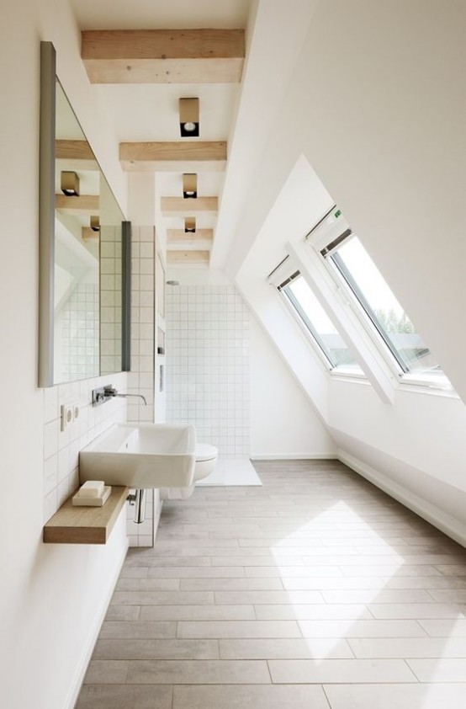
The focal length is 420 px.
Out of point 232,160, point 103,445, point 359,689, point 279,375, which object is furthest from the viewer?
point 279,375

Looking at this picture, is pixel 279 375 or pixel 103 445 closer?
pixel 103 445

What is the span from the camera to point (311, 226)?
3.01 meters

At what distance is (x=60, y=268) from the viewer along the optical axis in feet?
4.90

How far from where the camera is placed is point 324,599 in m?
2.24

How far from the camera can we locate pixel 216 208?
11.2 feet

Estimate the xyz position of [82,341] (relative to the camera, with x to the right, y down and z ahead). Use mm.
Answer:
(-636, -55, 1759)

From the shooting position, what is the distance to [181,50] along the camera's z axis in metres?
1.72

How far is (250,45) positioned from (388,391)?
93.9 inches

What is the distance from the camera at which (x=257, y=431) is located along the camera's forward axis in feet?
17.1

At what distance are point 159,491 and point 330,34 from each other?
10.1ft

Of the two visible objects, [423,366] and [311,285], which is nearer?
[423,366]

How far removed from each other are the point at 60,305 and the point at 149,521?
1.86 meters

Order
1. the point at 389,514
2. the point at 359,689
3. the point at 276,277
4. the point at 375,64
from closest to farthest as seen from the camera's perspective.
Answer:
the point at 375,64
the point at 359,689
the point at 389,514
the point at 276,277

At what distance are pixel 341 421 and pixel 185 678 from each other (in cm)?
311

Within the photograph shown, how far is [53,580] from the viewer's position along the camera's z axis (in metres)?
1.42

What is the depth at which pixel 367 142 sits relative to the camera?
1388 mm

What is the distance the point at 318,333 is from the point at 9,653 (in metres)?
3.94

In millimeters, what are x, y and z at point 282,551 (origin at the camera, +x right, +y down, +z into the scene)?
(327, 1311, 2773)

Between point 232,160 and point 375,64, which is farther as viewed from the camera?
point 232,160

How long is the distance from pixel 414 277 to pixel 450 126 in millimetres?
620

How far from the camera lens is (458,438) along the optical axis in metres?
2.36

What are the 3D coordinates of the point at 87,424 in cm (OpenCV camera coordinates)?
(-67, 32, 190)
